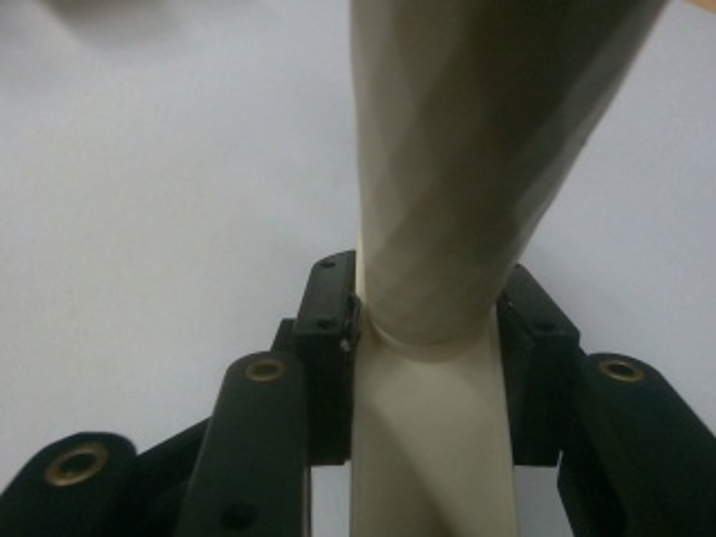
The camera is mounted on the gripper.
(1) what depth is pixel (x=36, y=359) at
(Unit: cm)
Solution: 19 centimetres.
(2) Tell me the distance from the viewpoint to pixel (x=86, y=39). (Unit: cm)
Solution: 28 centimetres.
(3) Pick the farther one: pixel (x=274, y=403) or pixel (x=121, y=97).
Solution: Pixel (x=121, y=97).
(4) Is pixel (x=296, y=435) in front of pixel (x=115, y=388), as seen from the camera?
Solution: Yep.
(5) what depth is pixel (x=34, y=401) at
(Unit: cm)
Solution: 18 centimetres.
(6) I need the actual distance from pixel (x=115, y=388) to pixel (x=36, y=359), not the on-screen one. (Unit: cm)
Solution: 4 centimetres.
